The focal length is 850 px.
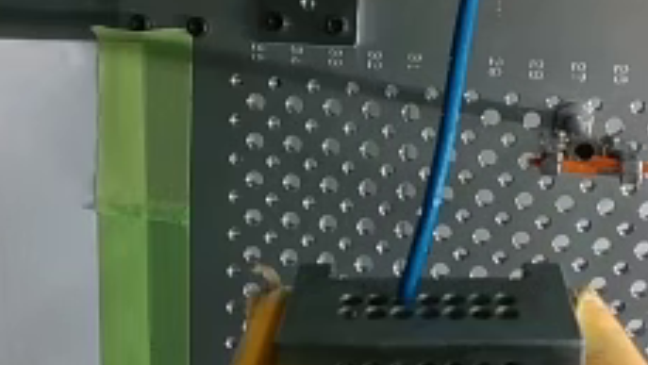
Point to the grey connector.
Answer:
(428,315)

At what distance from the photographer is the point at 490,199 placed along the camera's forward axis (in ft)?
1.378

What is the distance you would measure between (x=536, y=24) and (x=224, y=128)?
16.6 cm

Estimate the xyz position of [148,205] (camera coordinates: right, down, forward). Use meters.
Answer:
(-0.092, 0.012, 0.463)

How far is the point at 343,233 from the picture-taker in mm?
440

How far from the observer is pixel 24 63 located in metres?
0.469

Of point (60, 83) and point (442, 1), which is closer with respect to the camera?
point (442, 1)

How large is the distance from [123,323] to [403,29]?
0.220 metres

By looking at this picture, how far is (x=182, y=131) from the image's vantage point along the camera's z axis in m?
0.453

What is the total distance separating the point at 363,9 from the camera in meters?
0.421

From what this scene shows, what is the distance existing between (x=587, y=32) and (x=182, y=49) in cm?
20.2

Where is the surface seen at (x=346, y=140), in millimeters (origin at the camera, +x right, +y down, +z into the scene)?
(12, -22, 433)

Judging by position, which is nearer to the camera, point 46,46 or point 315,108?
point 315,108

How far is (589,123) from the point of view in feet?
1.317

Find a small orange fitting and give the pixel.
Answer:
(587,159)

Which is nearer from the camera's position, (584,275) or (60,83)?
(584,275)

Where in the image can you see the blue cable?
(454, 83)

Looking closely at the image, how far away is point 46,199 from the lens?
477 mm

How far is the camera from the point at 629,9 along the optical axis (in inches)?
15.42

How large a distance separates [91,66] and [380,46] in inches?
5.99
